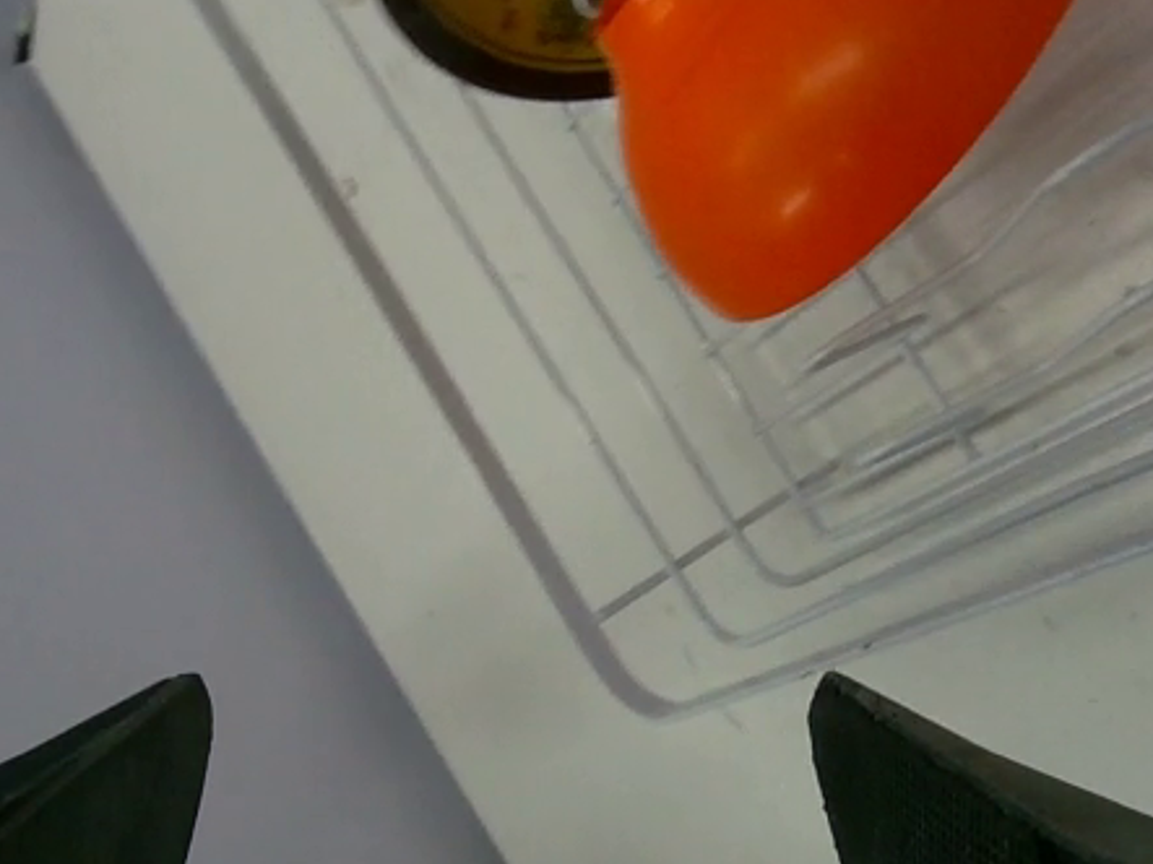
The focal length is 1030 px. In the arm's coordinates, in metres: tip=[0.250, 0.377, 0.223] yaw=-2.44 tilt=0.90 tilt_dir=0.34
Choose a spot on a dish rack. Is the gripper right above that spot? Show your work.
Dish rack: at (1063, 378)
Where the gripper would land: (1132, 335)
Gap right in the image ~ -0.014 m
Gap up in the image ~ -0.016 m
Image right, in the arm's axes = (cos(yaw), sin(yaw)) = (cos(-2.44), sin(-2.44)) = (-0.764, -0.645)
Image up, in the arm's axes = (-sin(yaw), cos(yaw)) = (0.645, -0.764)
Move = gap right * image right + gap up * image up = -0.014 * (-0.764, -0.645) + (-0.016) * (0.645, -0.764) = (0.000, 0.021) m
Target = tip + move = (0.250, 0.377) + (0.000, 0.021) = (0.250, 0.398) m
Length of the move = sqrt(0.000**2 + 0.021**2) = 0.021 m
Lined up (within 0.02 m)? 0.021 >= 0.02, so no
